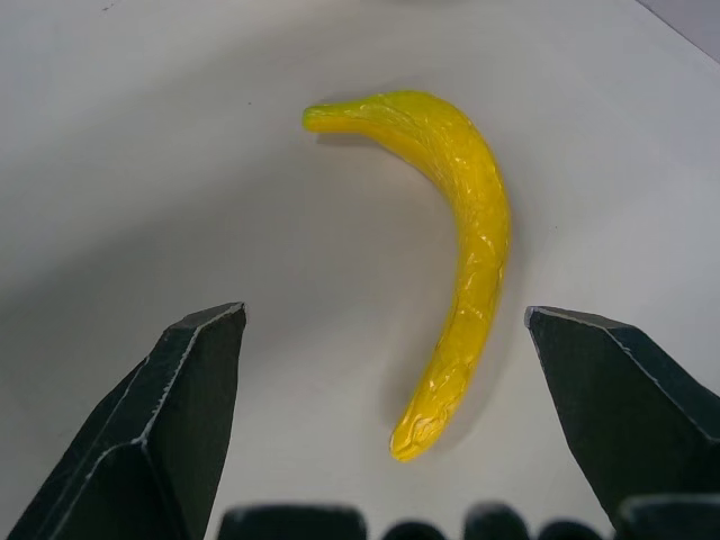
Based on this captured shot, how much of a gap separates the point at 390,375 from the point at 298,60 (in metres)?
0.16

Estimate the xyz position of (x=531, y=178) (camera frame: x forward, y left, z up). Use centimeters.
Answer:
(20.0, -8.0, 4.2)

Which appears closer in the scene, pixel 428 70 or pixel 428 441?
pixel 428 441

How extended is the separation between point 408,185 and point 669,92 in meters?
0.14

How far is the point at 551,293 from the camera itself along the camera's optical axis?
7.21 inches

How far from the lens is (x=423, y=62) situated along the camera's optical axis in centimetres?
22.0

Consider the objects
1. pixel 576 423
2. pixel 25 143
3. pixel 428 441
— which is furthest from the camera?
pixel 25 143

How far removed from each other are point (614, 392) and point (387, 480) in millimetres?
107

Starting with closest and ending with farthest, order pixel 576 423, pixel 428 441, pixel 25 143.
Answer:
pixel 576 423
pixel 428 441
pixel 25 143

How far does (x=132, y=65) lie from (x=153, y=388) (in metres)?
0.21

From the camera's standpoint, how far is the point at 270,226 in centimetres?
19.1

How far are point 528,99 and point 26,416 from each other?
25.5 centimetres

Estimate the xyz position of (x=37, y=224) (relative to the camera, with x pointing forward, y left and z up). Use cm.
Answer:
(19.0, 13.7, 2.0)

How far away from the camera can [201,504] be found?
0.231 ft

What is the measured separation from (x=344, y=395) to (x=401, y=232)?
0.236ft

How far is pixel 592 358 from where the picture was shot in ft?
0.26

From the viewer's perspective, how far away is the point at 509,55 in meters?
0.22

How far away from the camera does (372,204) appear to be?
0.641 feet

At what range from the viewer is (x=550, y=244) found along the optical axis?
0.19 meters

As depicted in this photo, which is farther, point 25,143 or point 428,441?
point 25,143

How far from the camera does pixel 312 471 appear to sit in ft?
0.52

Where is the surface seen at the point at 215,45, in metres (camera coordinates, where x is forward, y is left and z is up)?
(0.221, 0.070, 0.113)

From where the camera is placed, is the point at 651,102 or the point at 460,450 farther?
the point at 651,102
